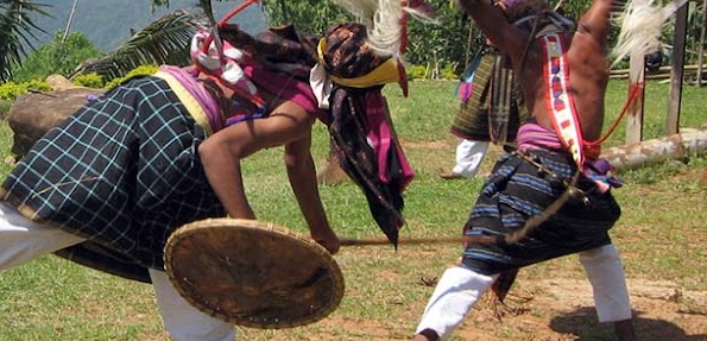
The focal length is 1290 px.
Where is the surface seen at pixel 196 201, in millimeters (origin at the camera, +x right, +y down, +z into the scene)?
(-564, 111, 4613)

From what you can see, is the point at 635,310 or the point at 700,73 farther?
the point at 700,73

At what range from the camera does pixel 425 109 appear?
1485 centimetres

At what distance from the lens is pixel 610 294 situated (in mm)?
5857

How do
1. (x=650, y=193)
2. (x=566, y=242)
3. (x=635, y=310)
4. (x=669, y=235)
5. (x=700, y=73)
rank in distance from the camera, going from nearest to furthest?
(x=566, y=242)
(x=635, y=310)
(x=669, y=235)
(x=650, y=193)
(x=700, y=73)

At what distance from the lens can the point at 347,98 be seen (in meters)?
4.76

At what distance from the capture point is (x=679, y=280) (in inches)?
286

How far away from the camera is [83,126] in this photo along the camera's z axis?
4639 millimetres

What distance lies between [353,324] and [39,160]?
218cm

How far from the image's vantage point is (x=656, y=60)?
24.6 ft

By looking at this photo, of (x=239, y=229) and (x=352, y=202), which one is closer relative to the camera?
(x=239, y=229)

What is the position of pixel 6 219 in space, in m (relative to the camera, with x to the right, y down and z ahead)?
(-1.24, 0.17, 4.55)

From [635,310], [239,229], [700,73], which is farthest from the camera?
[700,73]

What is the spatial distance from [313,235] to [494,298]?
1726mm

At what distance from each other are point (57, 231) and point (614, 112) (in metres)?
11.9

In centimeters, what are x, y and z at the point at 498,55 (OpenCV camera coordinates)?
(106, -84, 945)

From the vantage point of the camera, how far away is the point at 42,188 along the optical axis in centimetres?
450

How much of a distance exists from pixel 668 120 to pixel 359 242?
7.80 metres

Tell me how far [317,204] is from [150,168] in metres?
0.72

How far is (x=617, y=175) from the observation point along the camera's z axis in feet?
34.5

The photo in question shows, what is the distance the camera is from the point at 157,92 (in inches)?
183

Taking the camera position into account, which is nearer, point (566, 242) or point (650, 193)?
point (566, 242)

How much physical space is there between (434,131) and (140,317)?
7717 millimetres
